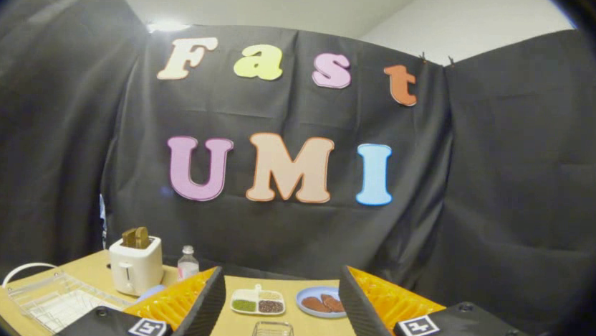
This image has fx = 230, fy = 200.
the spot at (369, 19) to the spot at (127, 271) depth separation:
1794 mm.
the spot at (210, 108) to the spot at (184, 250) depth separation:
471 mm.
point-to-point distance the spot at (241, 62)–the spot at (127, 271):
1146 mm.
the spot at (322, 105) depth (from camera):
1062 mm.
